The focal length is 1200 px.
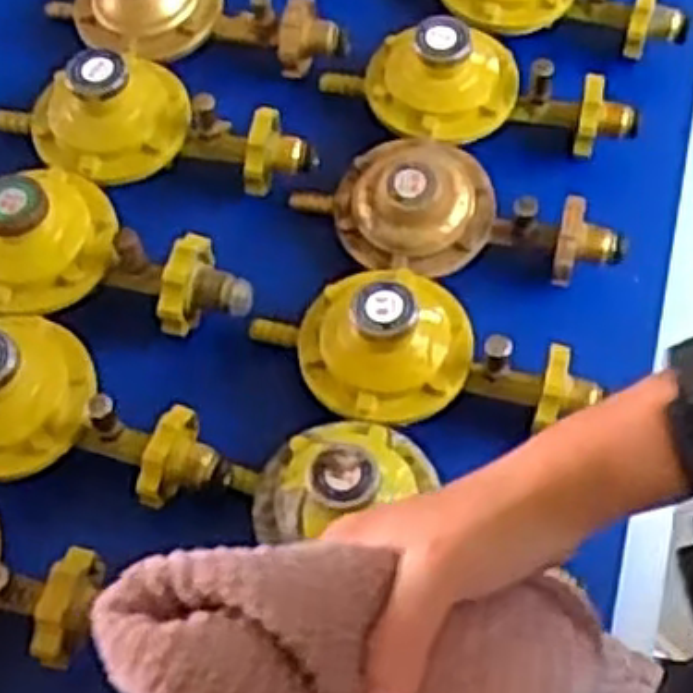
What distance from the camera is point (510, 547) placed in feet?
1.290

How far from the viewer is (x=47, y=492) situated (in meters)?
0.553

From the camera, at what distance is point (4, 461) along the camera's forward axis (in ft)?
1.795

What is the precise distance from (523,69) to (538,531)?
365mm

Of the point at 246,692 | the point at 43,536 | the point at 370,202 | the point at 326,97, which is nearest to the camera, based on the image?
the point at 246,692

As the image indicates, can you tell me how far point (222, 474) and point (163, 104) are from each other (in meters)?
0.209

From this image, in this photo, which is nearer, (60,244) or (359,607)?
(359,607)

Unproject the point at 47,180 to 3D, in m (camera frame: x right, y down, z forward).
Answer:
(-0.149, -0.083, 0.597)

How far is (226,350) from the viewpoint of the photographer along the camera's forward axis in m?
0.633

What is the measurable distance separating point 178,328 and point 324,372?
0.078 m

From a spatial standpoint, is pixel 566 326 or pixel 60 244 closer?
pixel 60 244

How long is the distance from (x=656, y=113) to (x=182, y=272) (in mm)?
285

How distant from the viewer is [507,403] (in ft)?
1.931

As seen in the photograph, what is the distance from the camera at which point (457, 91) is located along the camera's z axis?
0.646 metres

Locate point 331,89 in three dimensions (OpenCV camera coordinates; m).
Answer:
(-0.009, -0.148, 0.689)

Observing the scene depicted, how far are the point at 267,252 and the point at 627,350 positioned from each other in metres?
0.203

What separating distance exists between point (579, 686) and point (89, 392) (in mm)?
265

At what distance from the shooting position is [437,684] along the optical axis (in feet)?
1.259

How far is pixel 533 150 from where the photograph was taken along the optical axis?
666 millimetres

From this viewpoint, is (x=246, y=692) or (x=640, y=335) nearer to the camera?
(x=246, y=692)

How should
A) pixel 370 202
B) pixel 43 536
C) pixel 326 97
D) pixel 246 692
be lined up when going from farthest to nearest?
pixel 326 97
pixel 370 202
pixel 43 536
pixel 246 692

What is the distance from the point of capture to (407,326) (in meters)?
0.560

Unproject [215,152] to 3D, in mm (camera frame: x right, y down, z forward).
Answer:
(-71, -105, 645)
